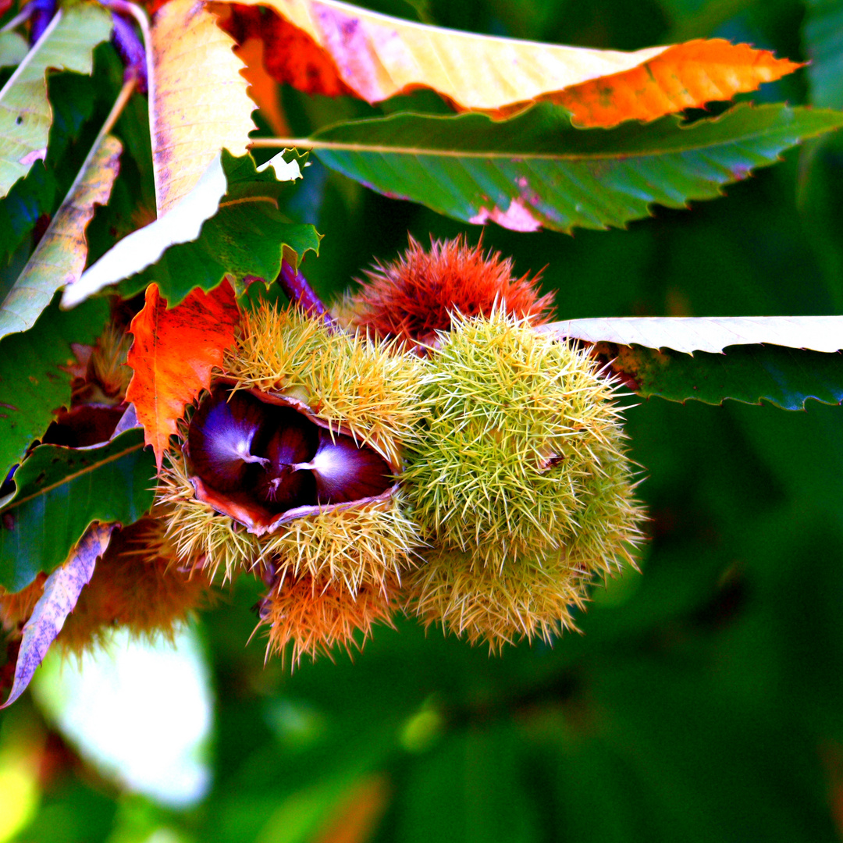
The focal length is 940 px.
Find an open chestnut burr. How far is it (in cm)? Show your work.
Pixel: (275, 460)
Opposite edges: (189, 440), (391, 485)
Size in pixels = √((391 - 189)² + (485 - 440)²) = 207 px
True size ≈ 5.1 cm
Distance = focal length · true size / size in pixels = 940 · 5.1 / 207 = 23.2 cm
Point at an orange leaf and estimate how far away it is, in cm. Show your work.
Pixel: (673, 83)
Opposite edges: (551, 101), (797, 63)
Size in pixels = √((797 - 551)² + (101 - 63)²) = 249 px
True size ≈ 7.2 cm
Distance = focal length · true size / size in pixels = 940 · 7.2 / 249 = 27.2 cm
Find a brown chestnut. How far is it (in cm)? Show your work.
Pixel: (346, 471)
Opposite edges: (296, 463), (391, 481)
Size in pixels = √((391 - 296)² + (481 - 463)²) = 97 px
True size ≈ 2.4 cm
Distance = focal length · true size / size in pixels = 940 · 2.4 / 97 = 23.3 cm
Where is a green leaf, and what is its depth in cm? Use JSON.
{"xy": [563, 161], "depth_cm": 27.7}
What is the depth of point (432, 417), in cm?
23.6
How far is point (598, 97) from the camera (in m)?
0.281
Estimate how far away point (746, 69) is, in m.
0.275
